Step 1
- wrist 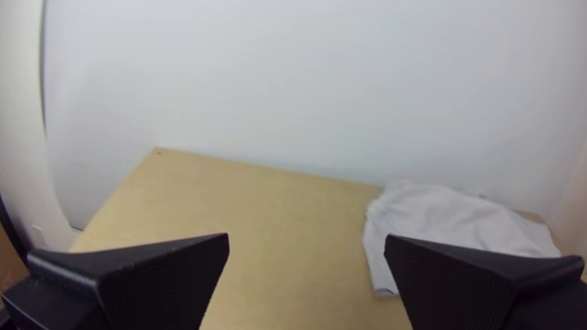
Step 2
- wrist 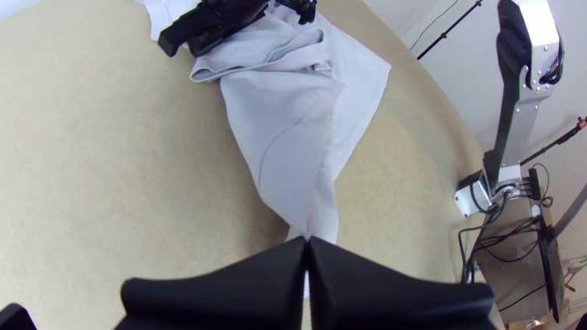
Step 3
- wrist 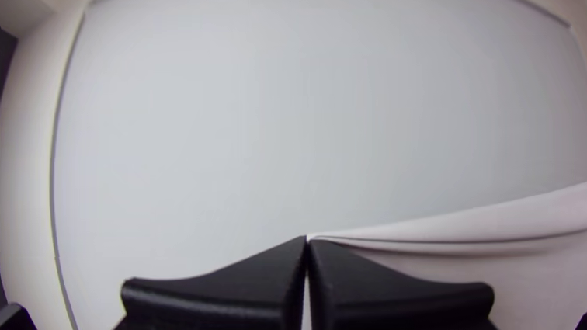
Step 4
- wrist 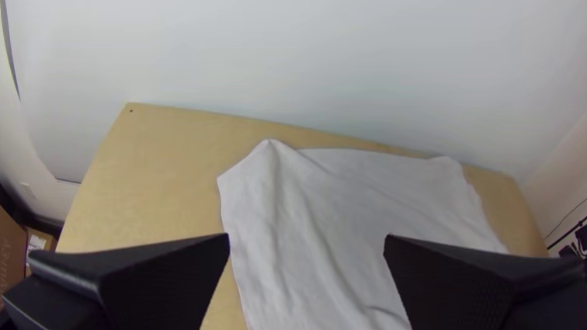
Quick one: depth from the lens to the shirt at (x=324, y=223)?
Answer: about 0.438 m
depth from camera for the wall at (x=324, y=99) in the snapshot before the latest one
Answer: about 0.473 m
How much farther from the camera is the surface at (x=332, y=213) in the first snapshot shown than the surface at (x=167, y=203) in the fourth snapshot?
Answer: 0.098 m
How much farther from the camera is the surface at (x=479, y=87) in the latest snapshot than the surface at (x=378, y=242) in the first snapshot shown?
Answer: 0.095 m
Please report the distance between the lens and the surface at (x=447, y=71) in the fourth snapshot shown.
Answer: about 0.492 m
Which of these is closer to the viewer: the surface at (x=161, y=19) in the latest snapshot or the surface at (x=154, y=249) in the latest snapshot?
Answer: the surface at (x=154, y=249) in the latest snapshot
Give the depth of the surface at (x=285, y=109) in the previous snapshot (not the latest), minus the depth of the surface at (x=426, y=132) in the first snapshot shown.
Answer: -0.084 m
